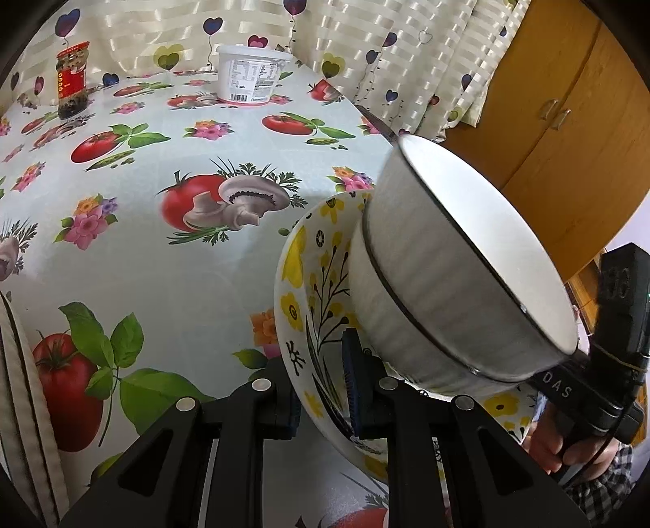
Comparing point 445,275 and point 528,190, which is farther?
point 528,190

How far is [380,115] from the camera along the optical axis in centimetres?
73.1

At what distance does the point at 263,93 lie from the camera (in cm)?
28.9

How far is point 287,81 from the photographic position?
1.264 ft

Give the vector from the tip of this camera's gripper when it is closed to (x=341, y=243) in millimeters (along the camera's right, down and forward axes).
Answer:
(10, -51, 3)

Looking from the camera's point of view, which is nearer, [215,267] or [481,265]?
[481,265]

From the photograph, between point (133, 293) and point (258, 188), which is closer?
point (133, 293)

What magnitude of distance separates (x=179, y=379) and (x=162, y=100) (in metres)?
0.388

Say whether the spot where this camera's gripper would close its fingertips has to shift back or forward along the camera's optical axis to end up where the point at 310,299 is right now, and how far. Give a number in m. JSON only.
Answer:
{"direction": "back", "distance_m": 0.019}

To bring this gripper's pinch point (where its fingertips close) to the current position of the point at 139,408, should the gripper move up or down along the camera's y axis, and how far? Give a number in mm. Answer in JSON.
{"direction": "down", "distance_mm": 29}

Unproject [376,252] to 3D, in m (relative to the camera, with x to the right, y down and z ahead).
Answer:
(0.019, -0.007, 0.087)

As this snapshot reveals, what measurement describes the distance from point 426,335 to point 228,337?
0.312 ft

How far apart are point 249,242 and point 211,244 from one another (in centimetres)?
2.5

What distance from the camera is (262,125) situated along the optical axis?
262mm

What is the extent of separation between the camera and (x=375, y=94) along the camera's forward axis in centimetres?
64.7

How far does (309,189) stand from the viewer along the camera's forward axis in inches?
8.28

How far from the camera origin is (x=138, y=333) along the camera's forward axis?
0.333 ft

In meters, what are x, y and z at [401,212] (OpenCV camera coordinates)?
(0.024, -0.018, 0.072)

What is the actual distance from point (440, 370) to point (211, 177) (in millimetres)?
204

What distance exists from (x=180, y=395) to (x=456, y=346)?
0.117m

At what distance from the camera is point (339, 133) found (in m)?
0.314

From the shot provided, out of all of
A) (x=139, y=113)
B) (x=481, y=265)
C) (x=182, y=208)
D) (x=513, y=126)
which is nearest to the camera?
(x=481, y=265)

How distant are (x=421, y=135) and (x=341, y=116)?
1.914ft

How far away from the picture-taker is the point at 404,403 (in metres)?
0.066

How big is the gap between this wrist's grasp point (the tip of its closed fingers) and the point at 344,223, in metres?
0.064

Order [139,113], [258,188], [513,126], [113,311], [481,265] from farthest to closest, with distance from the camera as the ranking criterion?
[513,126]
[139,113]
[258,188]
[113,311]
[481,265]

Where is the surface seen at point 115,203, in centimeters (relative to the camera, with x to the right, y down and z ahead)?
(-15.8, -5.3, 13.6)
